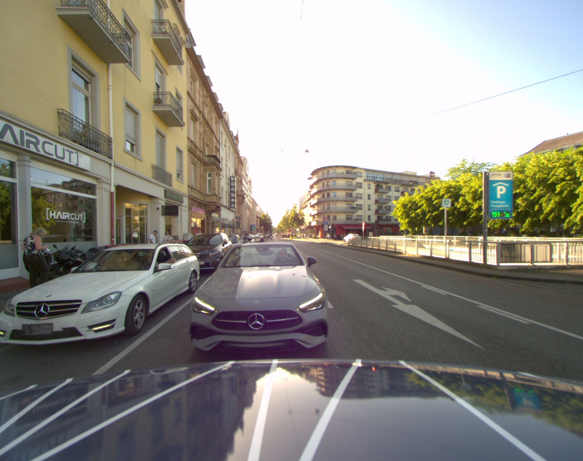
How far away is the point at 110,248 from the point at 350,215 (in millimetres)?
59000

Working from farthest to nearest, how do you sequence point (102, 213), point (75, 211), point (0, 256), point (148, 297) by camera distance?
point (75, 211), point (102, 213), point (0, 256), point (148, 297)

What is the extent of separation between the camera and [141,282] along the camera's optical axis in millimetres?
4182

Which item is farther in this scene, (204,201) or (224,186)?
(224,186)

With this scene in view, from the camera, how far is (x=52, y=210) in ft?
34.1

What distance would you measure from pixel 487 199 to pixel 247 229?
175 ft

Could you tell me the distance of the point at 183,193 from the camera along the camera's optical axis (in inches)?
695

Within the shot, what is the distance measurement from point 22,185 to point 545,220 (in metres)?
29.1

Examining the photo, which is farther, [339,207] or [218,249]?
[339,207]

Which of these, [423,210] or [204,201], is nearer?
[204,201]

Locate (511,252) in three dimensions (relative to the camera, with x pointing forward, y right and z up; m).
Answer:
(10.14, 8.47, -0.88)

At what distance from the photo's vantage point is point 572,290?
7648 mm

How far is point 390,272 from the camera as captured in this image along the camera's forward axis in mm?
10571

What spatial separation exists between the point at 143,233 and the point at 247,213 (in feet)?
152

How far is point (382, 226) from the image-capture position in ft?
227

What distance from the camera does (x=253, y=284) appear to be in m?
3.58

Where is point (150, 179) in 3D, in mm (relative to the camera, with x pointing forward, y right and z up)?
(13011, -7719, 2762)

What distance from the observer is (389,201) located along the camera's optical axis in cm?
6825

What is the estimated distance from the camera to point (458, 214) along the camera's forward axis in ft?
91.2

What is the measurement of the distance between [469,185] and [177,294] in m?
31.8

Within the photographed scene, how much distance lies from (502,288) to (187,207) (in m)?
18.1

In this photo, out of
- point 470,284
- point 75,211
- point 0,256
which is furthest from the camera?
point 75,211

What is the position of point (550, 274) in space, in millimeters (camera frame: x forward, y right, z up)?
(9648, 9417, -1625)
